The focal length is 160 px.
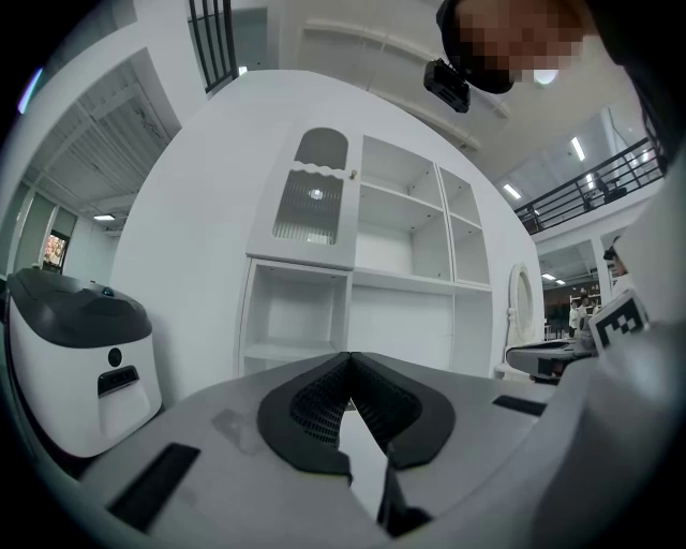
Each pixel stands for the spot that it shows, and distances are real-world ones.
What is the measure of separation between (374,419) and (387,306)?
675mm

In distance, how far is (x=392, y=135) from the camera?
0.973m

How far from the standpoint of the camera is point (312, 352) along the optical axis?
16.85 inches

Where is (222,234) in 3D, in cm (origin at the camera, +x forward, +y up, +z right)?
(61.1, 17.9, -55.6)

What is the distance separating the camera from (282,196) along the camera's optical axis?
42.9 cm

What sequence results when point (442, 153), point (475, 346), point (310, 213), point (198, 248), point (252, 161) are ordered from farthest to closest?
point (442, 153) > point (252, 161) > point (475, 346) > point (198, 248) > point (310, 213)

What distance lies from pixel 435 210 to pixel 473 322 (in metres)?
0.573

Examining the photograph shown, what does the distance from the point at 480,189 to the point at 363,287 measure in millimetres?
1516

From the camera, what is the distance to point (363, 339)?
673mm

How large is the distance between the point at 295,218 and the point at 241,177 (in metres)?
0.575

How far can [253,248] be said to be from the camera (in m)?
0.382

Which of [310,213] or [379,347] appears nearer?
[310,213]

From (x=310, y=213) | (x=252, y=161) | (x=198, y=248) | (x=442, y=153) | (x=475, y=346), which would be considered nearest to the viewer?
(x=310, y=213)

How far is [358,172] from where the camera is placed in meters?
0.508

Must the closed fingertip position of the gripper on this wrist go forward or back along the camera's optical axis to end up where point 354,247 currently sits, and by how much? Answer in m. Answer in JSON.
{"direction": "forward", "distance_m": 0.339}

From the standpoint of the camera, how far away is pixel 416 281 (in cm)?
52.5

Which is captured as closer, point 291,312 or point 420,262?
point 291,312

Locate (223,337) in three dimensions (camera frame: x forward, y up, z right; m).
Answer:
(0.545, -0.259, -0.504)

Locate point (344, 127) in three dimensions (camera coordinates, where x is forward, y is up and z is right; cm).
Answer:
(54.9, 62.8, -0.9)

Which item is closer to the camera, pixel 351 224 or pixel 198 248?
pixel 351 224

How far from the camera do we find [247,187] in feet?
2.197

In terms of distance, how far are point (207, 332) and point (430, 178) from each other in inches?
48.95

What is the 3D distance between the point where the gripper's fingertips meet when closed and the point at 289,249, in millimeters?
352

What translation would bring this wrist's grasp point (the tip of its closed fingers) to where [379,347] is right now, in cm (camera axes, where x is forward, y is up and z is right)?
(57.1, -27.8, 14.1)

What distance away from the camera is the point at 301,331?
2.051 feet

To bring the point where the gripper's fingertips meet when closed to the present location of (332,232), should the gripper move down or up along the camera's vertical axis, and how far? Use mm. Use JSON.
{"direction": "up", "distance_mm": 171}

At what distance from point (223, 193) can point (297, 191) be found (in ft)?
1.715
